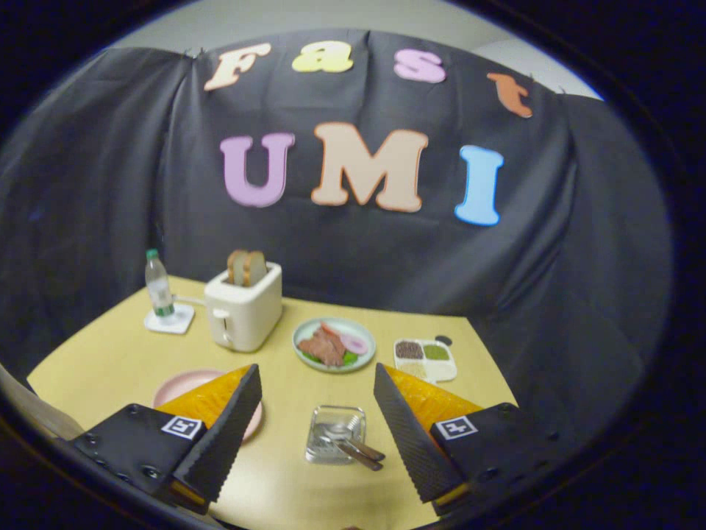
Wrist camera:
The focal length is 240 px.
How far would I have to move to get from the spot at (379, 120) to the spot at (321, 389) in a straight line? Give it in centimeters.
82.4 centimeters
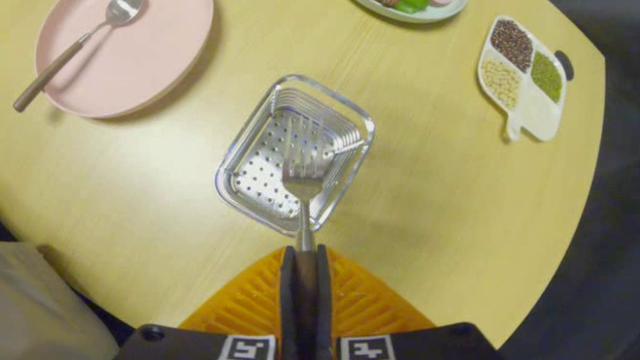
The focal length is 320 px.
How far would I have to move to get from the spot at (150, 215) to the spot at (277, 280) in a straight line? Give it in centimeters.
22.7 centimeters
